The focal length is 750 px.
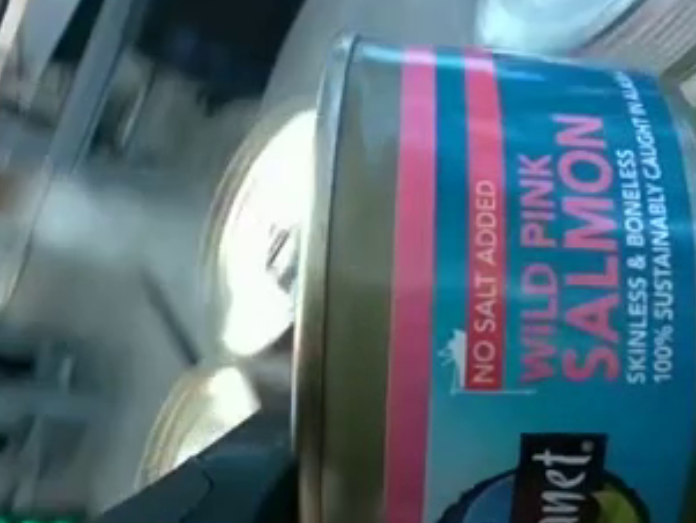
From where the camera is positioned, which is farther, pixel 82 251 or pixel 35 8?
pixel 82 251

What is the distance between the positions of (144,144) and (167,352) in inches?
37.04

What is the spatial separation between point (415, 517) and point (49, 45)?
3.145m

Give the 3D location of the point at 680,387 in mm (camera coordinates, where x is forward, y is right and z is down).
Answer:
(75, 35, 13)

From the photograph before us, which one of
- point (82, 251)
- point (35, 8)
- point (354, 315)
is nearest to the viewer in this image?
point (354, 315)

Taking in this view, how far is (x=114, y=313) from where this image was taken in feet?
10.533

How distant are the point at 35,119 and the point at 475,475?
10.239ft

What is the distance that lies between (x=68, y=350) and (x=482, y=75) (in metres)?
3.634

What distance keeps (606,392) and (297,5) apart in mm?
2700

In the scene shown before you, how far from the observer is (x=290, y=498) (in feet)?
0.264

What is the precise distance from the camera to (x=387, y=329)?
74mm

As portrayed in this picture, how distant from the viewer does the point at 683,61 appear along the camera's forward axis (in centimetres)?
18.8

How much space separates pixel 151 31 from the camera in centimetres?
245.7

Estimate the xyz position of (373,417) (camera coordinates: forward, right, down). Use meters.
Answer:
(0.075, 0.003, 0.016)

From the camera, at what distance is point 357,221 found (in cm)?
7.6

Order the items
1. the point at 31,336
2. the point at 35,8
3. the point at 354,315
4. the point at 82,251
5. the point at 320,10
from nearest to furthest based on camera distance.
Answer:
the point at 354,315 < the point at 320,10 < the point at 35,8 < the point at 31,336 < the point at 82,251

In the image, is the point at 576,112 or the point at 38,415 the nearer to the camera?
the point at 576,112

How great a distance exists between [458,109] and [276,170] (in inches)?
6.90

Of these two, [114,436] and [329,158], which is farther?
[114,436]

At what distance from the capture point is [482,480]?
2.99 inches

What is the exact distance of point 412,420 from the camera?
0.075 metres

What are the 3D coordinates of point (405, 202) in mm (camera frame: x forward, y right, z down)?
(77, 6, -6)

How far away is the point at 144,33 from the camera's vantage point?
2451 mm
